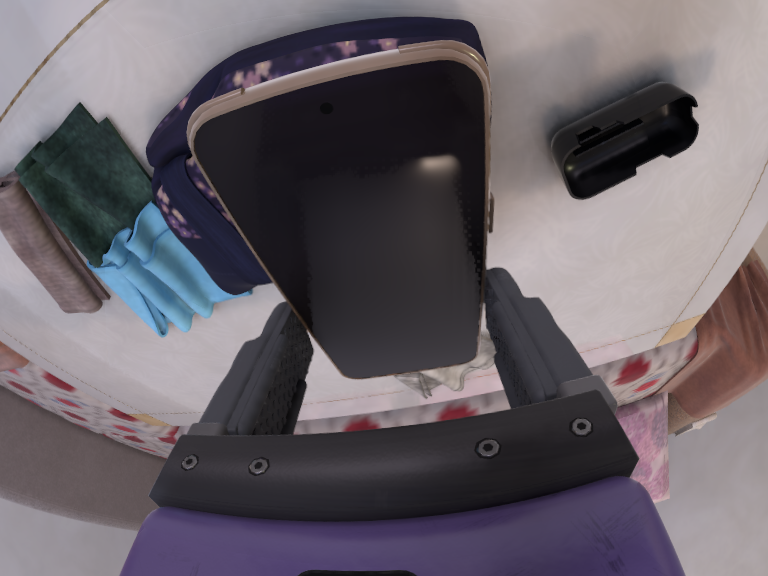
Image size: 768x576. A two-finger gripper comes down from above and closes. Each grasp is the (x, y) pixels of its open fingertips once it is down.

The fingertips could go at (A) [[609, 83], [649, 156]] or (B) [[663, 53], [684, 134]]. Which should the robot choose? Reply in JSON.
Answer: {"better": "A", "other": "off_balance"}

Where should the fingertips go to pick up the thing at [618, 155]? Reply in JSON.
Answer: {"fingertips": [[652, 116], [699, 88]]}

